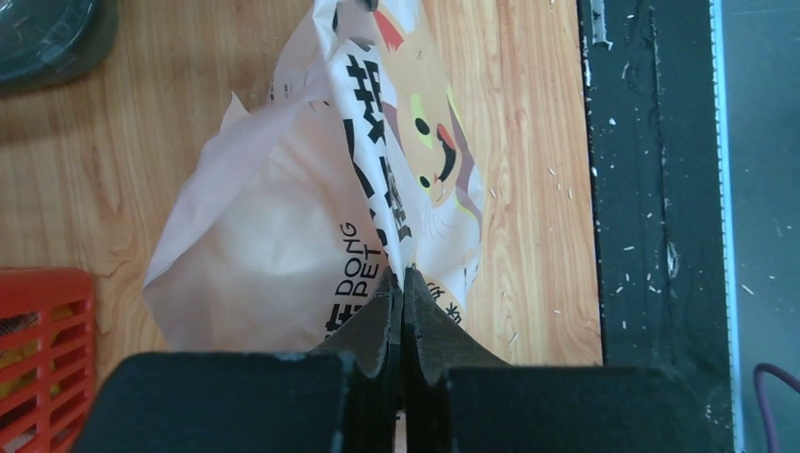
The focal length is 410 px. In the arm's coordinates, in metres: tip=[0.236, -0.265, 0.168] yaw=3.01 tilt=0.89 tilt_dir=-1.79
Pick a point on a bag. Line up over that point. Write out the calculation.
Bag: at (331, 192)
Going straight down, the gripper lands at: (379, 251)
Gap right in the picture ≈ -0.026 m
Gap up in the picture ≈ 0.031 m
Picture right, in the arm's axes = (cos(yaw), sin(yaw)) = (cos(3.01), sin(3.01)) = (-0.991, 0.131)
Picture up, in the arm's axes = (-sin(yaw), cos(yaw)) = (-0.131, -0.991)
Move = gap right · picture right + gap up · picture up = -0.026 · (-0.991, 0.131) + 0.031 · (-0.131, -0.991) = (0.022, -0.034) m
Goal = tip + move = (0.236, -0.265) + (0.022, -0.034) = (0.258, -0.299) m
Length of the move = √(0.022² + (-0.034)²) = 0.040 m
Already lined up (within 0.02 m)? 0.040 ≥ 0.02, so no
